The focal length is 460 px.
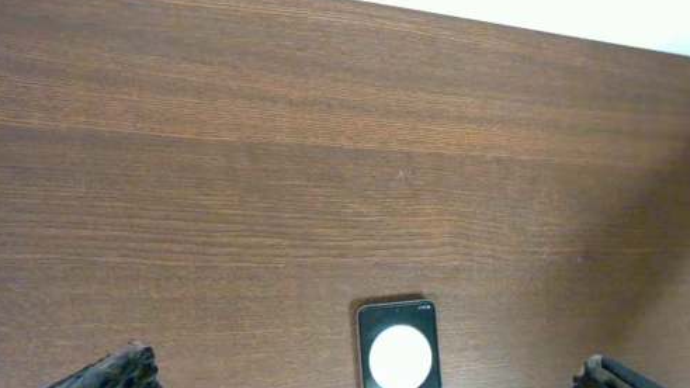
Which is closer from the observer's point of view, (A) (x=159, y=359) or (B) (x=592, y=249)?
(A) (x=159, y=359)

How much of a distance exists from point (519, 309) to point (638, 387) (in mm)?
372

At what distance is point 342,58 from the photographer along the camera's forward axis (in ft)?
1.42

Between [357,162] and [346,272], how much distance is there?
99mm

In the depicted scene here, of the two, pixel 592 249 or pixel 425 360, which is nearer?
pixel 425 360

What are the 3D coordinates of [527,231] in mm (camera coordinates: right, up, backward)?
(182, -37, -441)

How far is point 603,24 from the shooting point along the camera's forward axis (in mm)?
482

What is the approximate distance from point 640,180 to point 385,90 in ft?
1.01

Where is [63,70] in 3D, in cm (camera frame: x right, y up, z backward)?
(-21.9, 9.6, -37.5)

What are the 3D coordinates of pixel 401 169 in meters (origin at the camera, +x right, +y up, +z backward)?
(0.052, 0.023, -0.423)

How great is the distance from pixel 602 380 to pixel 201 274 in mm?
327

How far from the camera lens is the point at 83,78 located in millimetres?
377

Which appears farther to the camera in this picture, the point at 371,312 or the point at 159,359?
the point at 371,312

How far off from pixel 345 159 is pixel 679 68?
0.45 metres

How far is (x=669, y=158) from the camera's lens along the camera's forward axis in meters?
0.51

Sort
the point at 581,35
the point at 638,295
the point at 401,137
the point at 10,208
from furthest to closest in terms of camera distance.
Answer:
the point at 581,35
the point at 638,295
the point at 401,137
the point at 10,208

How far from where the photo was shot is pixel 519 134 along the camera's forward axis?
0.46m

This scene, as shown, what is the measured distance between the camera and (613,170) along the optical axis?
1.578 feet

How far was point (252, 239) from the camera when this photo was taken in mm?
380

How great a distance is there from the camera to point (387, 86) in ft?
1.43

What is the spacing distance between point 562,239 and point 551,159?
84 millimetres

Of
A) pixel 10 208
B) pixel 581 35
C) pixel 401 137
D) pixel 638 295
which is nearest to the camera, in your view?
pixel 10 208

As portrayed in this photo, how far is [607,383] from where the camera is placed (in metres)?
0.08
